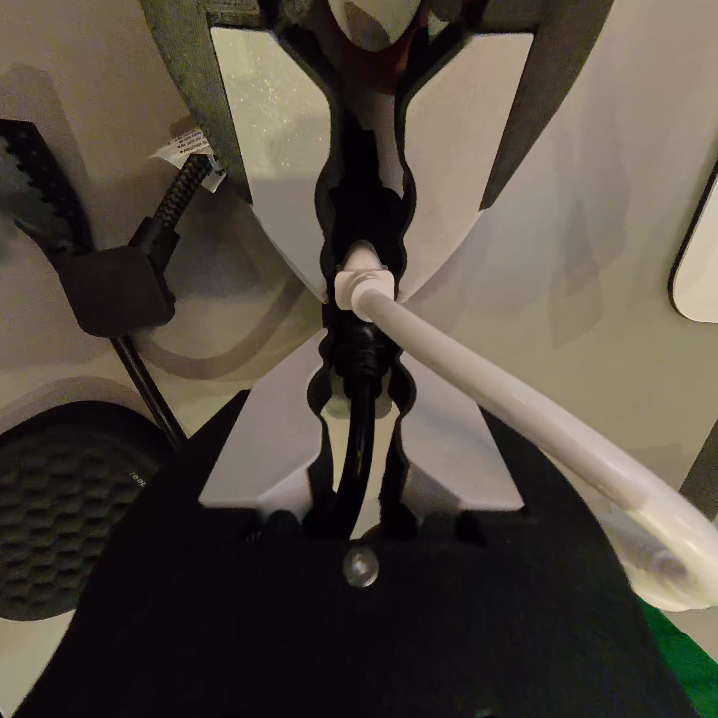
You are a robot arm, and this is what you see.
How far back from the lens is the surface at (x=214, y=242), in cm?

Approximately 15.9 cm.

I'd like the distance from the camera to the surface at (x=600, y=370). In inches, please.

Approximately 8.0 in.

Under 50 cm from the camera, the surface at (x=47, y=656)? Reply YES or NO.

YES.

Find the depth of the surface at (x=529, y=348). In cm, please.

Approximately 19.3 cm.

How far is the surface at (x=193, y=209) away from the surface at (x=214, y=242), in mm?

Approximately 17 mm.

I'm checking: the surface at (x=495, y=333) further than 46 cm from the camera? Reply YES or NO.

NO.

